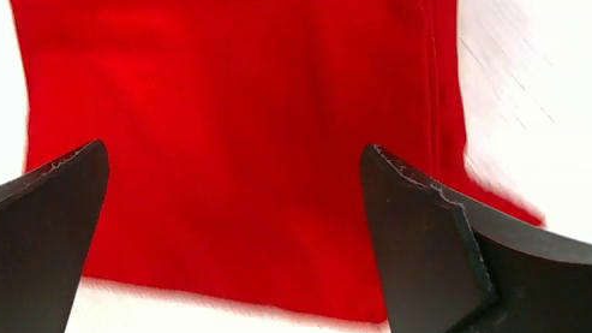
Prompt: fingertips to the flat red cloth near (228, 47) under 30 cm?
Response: yes

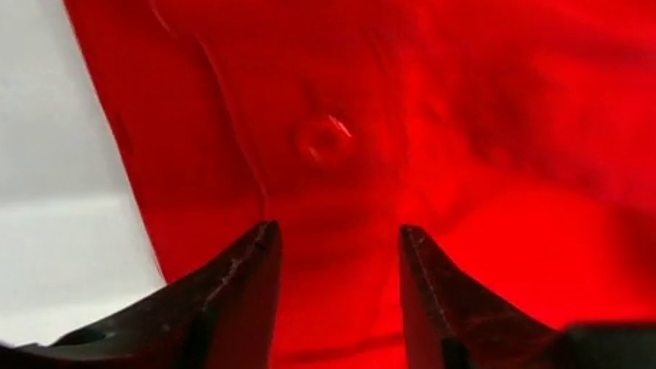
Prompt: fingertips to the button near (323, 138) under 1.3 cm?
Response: no

